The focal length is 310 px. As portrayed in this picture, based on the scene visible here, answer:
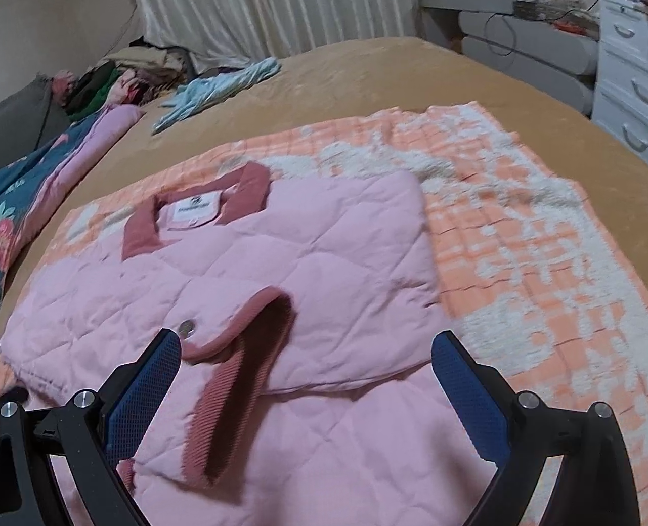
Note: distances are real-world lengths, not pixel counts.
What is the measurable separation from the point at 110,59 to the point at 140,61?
252 mm

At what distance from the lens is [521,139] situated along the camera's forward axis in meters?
0.382

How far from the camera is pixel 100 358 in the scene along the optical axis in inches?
7.80

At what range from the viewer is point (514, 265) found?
250 millimetres

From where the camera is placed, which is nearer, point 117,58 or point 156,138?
point 156,138

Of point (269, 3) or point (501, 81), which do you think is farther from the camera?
point (269, 3)

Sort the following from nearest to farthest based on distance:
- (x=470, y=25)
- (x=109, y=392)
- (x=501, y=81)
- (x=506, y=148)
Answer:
1. (x=109, y=392)
2. (x=506, y=148)
3. (x=501, y=81)
4. (x=470, y=25)

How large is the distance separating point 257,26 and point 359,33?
2.748ft

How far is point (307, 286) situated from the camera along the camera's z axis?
233 millimetres

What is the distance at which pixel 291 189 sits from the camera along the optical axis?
374mm

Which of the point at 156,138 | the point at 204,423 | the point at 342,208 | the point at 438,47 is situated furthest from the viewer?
the point at 438,47

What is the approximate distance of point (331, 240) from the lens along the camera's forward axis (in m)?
0.254

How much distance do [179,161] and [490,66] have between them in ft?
5.718

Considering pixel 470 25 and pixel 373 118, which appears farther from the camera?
pixel 470 25

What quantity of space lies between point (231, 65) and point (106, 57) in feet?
3.280

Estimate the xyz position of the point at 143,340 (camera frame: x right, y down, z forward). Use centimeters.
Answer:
(-13.8, 6.2, 20.5)

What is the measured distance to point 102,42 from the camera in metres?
1.677

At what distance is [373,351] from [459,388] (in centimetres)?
11.0

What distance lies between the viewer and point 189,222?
390mm

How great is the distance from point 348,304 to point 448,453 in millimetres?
122

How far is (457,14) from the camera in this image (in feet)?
5.212

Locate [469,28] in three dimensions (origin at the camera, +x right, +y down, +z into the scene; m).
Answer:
(0.958, -1.460, 1.385)

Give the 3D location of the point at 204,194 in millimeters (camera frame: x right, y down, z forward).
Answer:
(-173, -99, 420)
